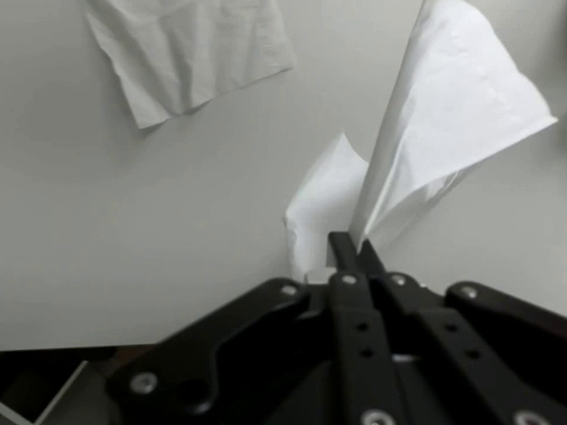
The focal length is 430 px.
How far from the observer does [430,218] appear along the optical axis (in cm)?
55.6

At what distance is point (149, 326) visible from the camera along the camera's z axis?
2.272ft

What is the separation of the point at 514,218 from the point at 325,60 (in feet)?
0.992

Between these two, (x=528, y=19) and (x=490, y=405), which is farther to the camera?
(x=528, y=19)

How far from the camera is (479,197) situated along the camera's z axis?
53.8cm

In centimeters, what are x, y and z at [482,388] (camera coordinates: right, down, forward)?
(3.5, 3.1, 7.8)

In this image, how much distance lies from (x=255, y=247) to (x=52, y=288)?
34.9cm

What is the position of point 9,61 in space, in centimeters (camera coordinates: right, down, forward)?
(-34.8, -19.2, 54.3)

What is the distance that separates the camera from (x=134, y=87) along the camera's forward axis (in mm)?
533

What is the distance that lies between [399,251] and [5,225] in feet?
1.907

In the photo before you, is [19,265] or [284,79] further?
[19,265]

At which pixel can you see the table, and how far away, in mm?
(69,236), 641 mm

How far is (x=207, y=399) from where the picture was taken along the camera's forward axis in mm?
86

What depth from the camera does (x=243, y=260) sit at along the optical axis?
618 millimetres

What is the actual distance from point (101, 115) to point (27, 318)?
0.399 metres

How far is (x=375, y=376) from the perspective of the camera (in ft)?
0.265

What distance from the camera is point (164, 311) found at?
67.6 cm

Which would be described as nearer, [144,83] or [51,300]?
[144,83]

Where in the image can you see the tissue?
[443, 118]
